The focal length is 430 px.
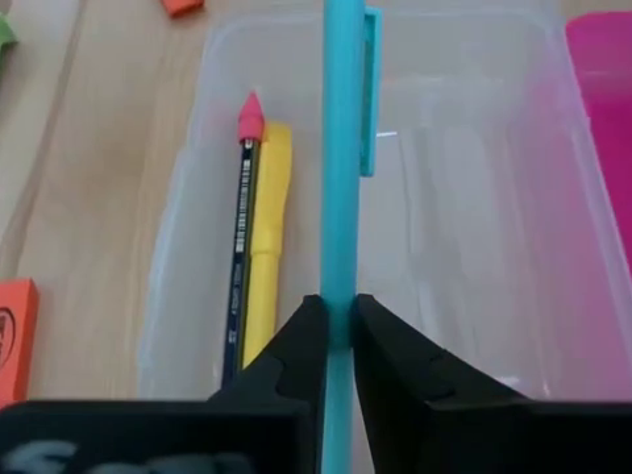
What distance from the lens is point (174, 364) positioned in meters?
0.149

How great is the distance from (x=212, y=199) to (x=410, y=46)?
0.107 metres

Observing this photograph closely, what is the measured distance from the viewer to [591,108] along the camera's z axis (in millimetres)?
192

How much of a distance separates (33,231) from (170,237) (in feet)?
0.199

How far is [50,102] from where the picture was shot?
0.202 meters

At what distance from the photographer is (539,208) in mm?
164

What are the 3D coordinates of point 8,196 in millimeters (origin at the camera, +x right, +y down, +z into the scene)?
(-136, -18, 180)

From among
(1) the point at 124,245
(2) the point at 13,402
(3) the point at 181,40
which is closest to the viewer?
(2) the point at 13,402

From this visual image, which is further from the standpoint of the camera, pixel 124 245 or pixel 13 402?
pixel 124 245

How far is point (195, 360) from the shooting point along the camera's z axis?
0.488ft

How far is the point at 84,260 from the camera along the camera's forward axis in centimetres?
16.7

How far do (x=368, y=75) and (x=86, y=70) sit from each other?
0.172m

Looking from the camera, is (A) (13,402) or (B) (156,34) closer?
(A) (13,402)

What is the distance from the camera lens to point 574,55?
0.183 meters

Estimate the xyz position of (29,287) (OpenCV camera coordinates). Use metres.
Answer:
(-0.110, 0.019, 0.156)

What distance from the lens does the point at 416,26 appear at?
0.177 metres

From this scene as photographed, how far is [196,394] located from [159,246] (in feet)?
0.195

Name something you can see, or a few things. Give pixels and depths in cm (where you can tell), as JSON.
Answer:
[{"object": "yellow marker", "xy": [267, 225], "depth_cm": 15.9}, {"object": "teal pen", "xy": [337, 157], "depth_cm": 10.2}, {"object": "clear box", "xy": [466, 198]}, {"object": "dark pencil", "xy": [242, 237], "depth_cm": 15.9}]
